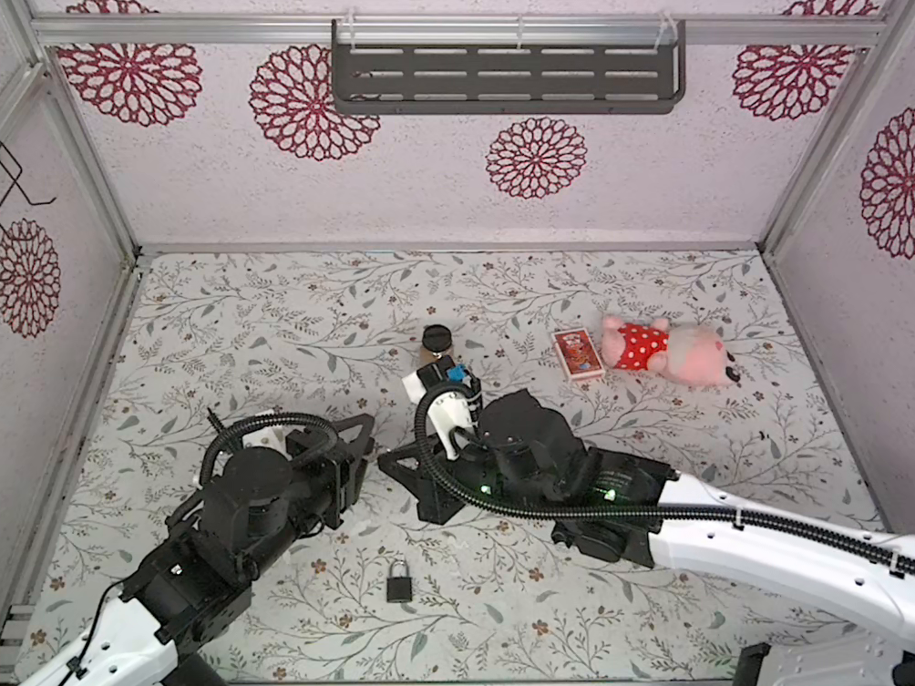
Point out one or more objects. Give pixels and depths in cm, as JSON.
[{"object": "pink plush toy", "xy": [696, 355], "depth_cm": 100.8}, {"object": "red playing card box", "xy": [576, 349], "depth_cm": 107.0}, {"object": "black padlock", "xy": [396, 588], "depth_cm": 85.0}]
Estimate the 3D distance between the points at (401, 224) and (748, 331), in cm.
62.2
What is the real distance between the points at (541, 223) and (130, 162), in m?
0.726
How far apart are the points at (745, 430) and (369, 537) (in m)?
0.571
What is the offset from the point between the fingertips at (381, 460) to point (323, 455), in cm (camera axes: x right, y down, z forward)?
-5.1, -2.0, -6.7
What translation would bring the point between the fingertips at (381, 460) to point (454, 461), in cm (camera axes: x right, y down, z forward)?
7.3, -1.6, -7.8
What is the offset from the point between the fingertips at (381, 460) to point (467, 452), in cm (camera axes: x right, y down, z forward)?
8.6, -2.4, -7.6
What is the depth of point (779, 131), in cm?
110.6
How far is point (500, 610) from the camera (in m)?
0.841
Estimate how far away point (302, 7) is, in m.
0.939
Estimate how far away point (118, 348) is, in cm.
112.3
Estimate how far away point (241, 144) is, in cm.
111.2
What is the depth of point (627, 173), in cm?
116.9
